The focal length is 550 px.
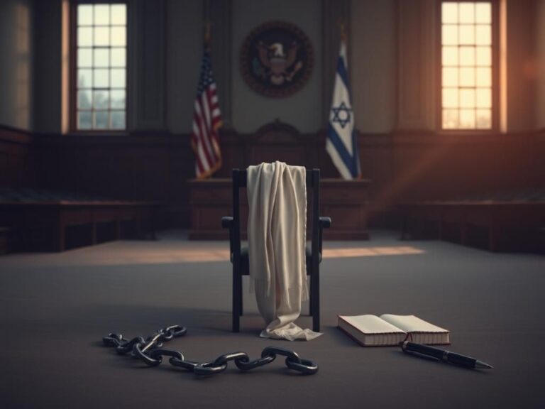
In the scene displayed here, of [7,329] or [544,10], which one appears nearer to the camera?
[7,329]

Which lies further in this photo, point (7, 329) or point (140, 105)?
point (140, 105)

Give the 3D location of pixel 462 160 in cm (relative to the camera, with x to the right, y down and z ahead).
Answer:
(344, -79, 1003)

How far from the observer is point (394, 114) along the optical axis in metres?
10.1

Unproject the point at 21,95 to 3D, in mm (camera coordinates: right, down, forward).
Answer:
(-4323, -1877, 9531)

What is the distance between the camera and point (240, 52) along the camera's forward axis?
10078 mm

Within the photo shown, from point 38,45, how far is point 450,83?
7615 mm

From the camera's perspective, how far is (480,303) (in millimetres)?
3107

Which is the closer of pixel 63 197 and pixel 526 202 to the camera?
pixel 526 202

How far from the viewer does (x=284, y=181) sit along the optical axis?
2.50 m

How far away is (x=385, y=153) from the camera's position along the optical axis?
33.1ft

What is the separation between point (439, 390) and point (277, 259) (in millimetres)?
982

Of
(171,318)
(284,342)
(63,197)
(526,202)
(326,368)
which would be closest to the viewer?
(326,368)

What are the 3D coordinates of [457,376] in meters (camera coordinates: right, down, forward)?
(0.59, 0.55, 1.76)

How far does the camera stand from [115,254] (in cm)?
593

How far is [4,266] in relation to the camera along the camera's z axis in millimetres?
4820

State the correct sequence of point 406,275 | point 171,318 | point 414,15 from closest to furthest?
point 171,318 → point 406,275 → point 414,15

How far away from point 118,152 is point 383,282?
7252mm

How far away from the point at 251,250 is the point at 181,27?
8576mm

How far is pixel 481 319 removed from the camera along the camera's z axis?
2.67 metres

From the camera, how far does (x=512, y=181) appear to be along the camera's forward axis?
995cm

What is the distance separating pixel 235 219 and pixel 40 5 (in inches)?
367

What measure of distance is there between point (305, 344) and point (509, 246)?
4.89m
